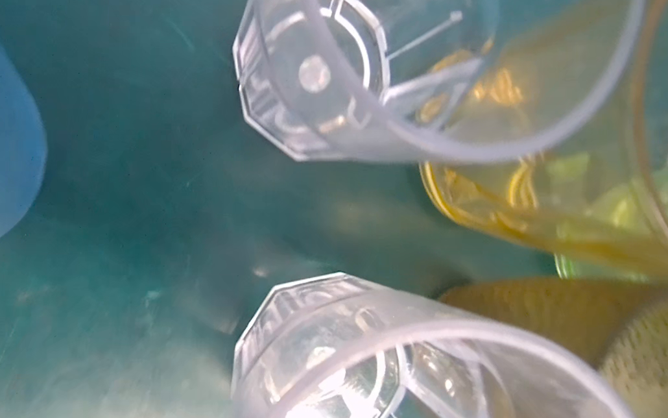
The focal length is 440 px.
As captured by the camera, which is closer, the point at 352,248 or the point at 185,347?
the point at 185,347

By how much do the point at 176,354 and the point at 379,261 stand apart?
90mm

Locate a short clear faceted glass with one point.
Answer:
[419,417]

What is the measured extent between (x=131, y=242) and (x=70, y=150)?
3.8 centimetres

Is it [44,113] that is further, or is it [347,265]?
[347,265]

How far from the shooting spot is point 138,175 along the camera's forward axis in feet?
0.489

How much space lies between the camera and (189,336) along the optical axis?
158mm

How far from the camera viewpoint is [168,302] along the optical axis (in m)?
0.155

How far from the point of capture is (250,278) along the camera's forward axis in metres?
0.169

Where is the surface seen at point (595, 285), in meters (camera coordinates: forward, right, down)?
(0.155, 0.075, 0.021)

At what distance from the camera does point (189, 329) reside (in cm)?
15.8

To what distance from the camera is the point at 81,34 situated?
0.139 meters

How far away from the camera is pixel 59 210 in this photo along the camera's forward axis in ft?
0.449

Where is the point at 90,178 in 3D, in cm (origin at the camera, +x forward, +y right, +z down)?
(14.1, -8.8, -1.0)

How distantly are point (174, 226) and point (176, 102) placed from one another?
44 mm

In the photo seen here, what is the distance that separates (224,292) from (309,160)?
0.060 meters

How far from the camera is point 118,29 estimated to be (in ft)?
0.475
